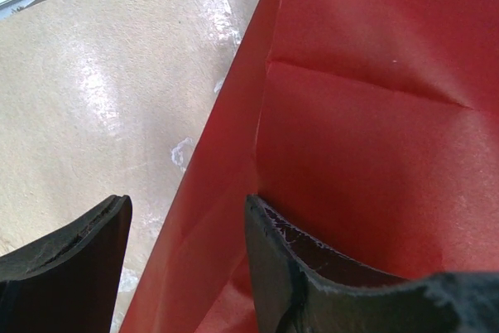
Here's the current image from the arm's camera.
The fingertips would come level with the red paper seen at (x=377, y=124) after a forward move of 0.035 m.
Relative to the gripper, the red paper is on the right.
